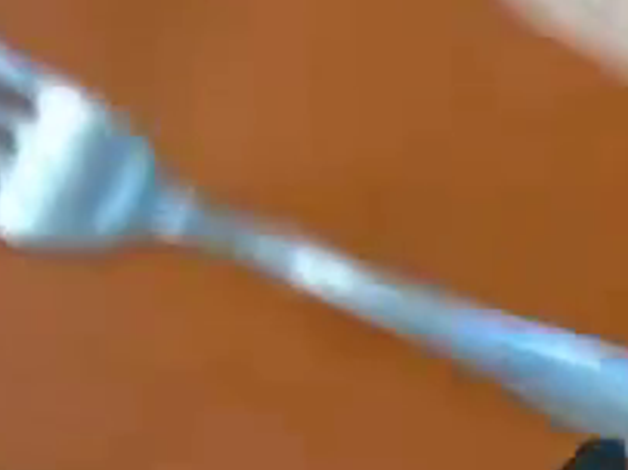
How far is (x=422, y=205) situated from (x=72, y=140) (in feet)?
0.21

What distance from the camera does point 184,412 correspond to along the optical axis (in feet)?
0.58

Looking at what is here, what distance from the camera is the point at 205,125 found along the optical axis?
0.19 m

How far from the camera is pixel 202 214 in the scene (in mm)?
189

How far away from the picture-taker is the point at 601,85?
0.644ft

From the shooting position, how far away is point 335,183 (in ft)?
0.62

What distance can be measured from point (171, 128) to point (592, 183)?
0.08 m

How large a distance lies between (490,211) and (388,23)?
0.04 meters

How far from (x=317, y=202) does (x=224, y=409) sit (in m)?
0.04

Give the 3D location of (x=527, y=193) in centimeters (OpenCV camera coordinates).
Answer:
(4.1, -0.8, 18.9)

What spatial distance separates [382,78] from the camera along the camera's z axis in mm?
194

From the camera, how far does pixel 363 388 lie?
178 mm

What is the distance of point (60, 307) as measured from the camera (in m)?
0.18

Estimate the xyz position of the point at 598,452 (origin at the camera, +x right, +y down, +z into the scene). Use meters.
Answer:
(0.027, 0.021, 0.091)

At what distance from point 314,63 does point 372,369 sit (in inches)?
2.32

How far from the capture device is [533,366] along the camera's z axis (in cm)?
18.0

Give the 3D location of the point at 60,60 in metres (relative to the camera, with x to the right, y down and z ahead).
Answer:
(-0.044, -0.031, 0.197)

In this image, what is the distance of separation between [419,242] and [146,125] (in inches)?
2.12
